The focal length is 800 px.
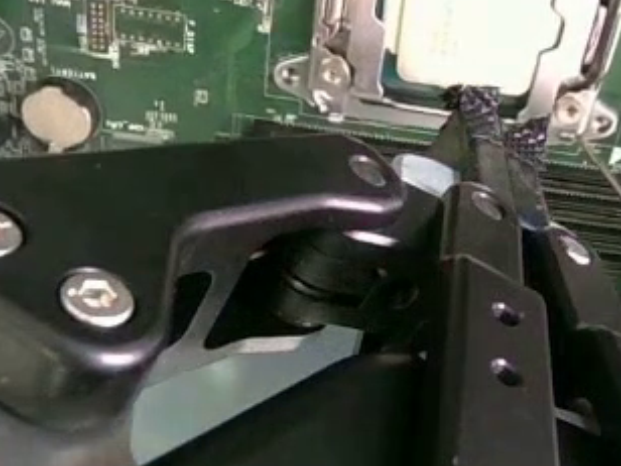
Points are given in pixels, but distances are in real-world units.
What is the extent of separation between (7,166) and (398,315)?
5.4cm

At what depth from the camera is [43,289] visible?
0.074m

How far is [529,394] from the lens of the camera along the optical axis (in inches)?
3.11

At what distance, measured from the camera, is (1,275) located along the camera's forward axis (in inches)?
2.89

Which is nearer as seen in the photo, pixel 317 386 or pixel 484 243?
pixel 317 386

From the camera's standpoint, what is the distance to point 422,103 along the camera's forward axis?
229mm

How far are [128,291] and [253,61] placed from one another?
165mm

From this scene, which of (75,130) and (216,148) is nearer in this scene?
(216,148)

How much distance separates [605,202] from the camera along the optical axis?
24.5 cm

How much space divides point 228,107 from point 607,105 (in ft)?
0.370

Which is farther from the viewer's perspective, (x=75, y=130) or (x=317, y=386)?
(x=75, y=130)

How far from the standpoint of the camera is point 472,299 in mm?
91

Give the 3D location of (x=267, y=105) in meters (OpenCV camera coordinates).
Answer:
(-0.012, -0.038, 0.241)

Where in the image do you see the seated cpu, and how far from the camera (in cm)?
(474,9), 20.8 cm

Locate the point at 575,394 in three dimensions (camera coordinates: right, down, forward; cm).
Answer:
(3.3, 2.0, 9.6)

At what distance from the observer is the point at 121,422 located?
0.079m

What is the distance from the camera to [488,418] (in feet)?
0.241

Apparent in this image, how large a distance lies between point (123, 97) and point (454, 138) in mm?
126
